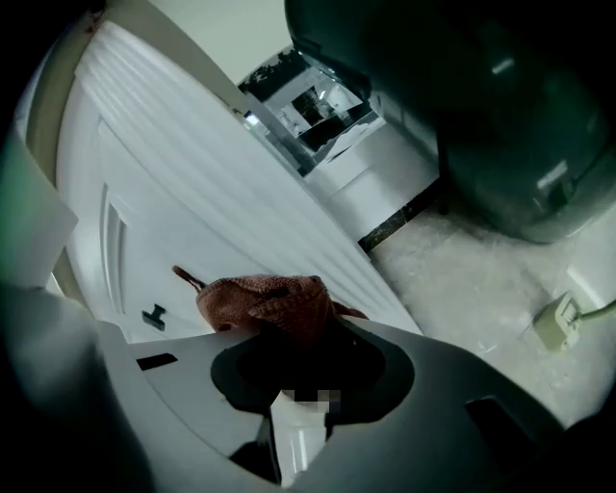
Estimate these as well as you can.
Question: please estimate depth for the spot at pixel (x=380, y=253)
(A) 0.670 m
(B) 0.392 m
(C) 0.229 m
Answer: (A)

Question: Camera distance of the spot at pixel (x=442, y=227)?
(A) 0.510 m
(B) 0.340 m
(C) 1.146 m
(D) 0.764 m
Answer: (A)

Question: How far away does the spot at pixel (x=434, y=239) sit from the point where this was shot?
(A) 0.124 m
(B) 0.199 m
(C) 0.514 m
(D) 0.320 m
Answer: (C)

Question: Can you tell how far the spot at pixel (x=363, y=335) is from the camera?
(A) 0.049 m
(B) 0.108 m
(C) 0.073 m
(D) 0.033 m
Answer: (C)

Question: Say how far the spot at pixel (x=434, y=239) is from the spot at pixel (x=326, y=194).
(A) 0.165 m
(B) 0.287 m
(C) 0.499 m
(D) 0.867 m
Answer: (C)

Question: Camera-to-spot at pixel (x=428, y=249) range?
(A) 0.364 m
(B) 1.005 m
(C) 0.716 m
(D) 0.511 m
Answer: (D)

